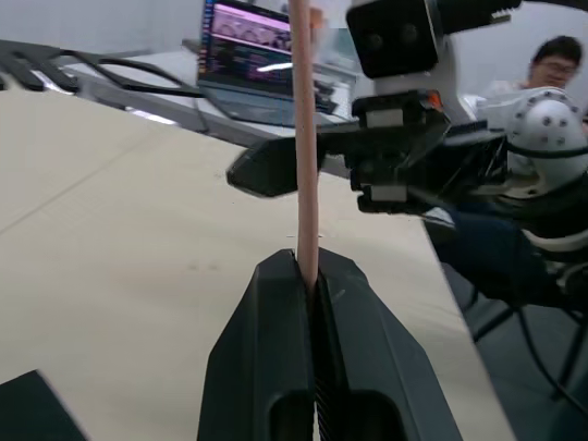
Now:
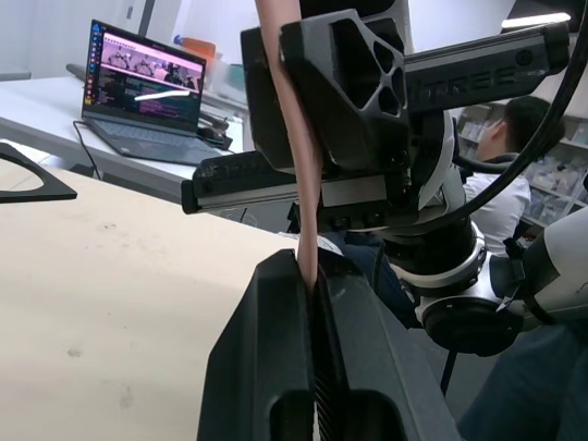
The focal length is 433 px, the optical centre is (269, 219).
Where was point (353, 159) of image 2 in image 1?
moved
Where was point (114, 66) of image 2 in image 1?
[224, 35]
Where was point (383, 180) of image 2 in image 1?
moved
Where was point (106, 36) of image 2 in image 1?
[217, 7]
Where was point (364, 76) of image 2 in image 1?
moved
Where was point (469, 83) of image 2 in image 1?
moved
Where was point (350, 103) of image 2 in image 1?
moved
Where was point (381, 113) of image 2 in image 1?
moved
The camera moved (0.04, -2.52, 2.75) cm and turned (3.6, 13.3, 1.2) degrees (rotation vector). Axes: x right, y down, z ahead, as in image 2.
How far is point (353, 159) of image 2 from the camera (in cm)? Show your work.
In image 1: it moved, so can't triangulate
Depth: about 9.1 cm
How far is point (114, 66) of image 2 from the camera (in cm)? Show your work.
In image 1: (224, 35)
Lens distortion: small
Without the rotation = (224, 35) rotated by (-3.6, -13.3, -1.2) degrees = (117, 60)
Parallax in y = 60 - 66 = -6 px, too small to triangulate
Depth: about 104.8 cm
